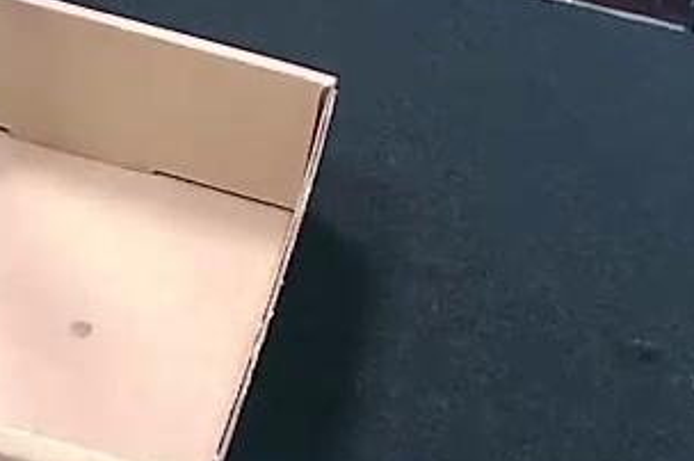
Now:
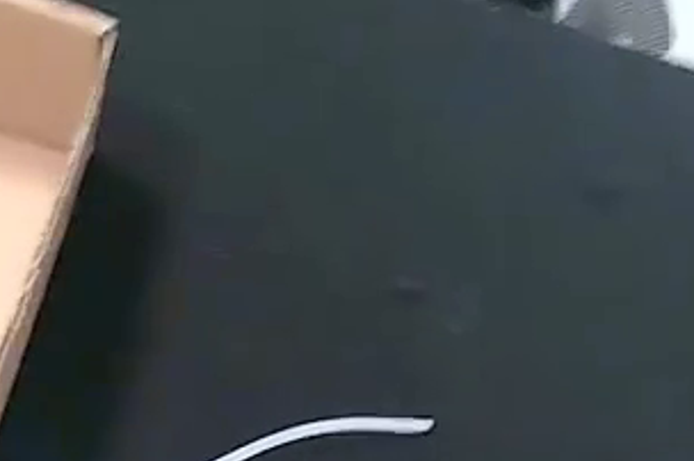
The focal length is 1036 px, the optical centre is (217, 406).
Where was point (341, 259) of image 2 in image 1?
[570, 317]
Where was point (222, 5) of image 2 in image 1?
[435, 58]
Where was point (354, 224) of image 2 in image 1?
[584, 280]
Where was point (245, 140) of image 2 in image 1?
[462, 194]
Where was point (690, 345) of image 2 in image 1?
out of view
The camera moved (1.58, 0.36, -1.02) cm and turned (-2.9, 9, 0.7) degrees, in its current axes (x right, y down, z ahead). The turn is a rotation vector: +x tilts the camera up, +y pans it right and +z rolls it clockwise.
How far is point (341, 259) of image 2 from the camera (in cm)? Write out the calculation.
Same point in image 1: (570, 317)
Lens distortion: small
With the camera's turn undone = (570, 317) rotated by (2.9, -9, -0.7) degrees = (396, 265)
Parallax in x = 396 − 341 = 55 px
Pixels from centre = 396 − 217 = 179 px
Depth = (focal length × move right − pixels from centre × move ahead) ÷ parallax = (1036 × 1.58 − 179 × (-1.02)) ÷ 55 = (1636.88 − (-182.58)) ÷ 55 = 1819.46 ÷ 55 = 33.1 cm
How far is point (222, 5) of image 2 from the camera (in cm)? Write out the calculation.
Same point in image 1: (435, 58)
Lens distortion: small
With the camera's turn undone = (435, 58) rotated by (2.9, -9, -0.7) degrees = (267, 5)
Parallax in x = 267 − 222 = 45 px
Pixels from centre = 267 − 217 = 50 px
Depth = (focal length × move right − pixels from centre × move ahead) ÷ parallax = (1036 × 1.58 − 50 × (-1.02)) ÷ 45 = (1636.88 − (-51)) ÷ 45 = 1687.88 ÷ 45 = 37.5 cm
